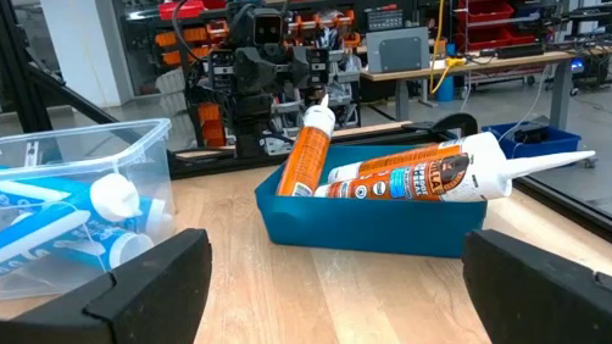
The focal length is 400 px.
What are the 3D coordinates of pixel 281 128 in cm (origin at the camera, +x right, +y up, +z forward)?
(-5.4, 9.3, 84.9)

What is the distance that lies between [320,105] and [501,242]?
0.519 metres

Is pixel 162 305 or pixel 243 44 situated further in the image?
pixel 243 44

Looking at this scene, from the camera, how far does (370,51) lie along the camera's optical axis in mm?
2273

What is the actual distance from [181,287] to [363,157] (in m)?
0.522

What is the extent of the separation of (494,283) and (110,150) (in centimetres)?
52.9

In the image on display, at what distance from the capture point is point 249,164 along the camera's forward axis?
0.731m

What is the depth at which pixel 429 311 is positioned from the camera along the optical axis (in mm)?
336

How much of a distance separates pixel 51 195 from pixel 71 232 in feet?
0.140

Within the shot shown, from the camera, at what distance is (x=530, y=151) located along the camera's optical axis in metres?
2.582

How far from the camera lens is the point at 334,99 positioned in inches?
91.21

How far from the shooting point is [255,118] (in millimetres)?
722

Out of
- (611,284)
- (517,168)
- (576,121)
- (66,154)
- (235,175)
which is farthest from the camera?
(576,121)

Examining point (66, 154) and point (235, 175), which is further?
point (235, 175)

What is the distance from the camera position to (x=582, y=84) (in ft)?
13.244

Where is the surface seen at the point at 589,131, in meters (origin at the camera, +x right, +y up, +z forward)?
(2.259, 0.325, 3.152)

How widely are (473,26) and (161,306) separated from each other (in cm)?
415.0

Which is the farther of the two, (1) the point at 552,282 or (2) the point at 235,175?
(2) the point at 235,175

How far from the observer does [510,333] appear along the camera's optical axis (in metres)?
0.084

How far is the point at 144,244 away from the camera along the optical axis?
43.4 cm

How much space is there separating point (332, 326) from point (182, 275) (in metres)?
0.279

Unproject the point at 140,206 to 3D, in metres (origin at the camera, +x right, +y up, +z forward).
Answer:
(-0.183, -0.039, 0.430)

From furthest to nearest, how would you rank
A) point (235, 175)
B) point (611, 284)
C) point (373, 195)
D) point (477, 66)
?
point (477, 66) → point (235, 175) → point (373, 195) → point (611, 284)
